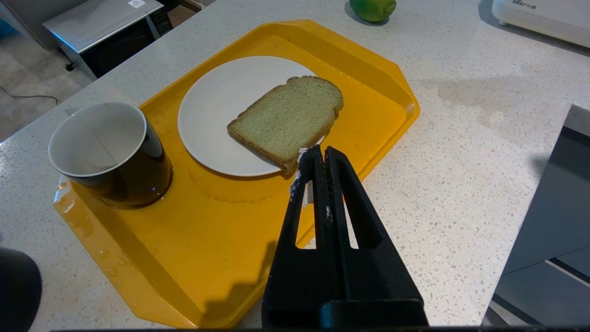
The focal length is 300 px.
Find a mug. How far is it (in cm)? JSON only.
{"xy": [107, 153], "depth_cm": 35.6}
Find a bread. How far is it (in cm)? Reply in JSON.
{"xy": [283, 123], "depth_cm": 36.8}
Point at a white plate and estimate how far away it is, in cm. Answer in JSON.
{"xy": [220, 96], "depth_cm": 42.1}
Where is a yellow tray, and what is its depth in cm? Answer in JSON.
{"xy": [181, 251], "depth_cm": 32.2}
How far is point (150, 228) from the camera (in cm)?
33.7
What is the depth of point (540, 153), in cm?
37.6
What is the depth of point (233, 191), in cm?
36.0
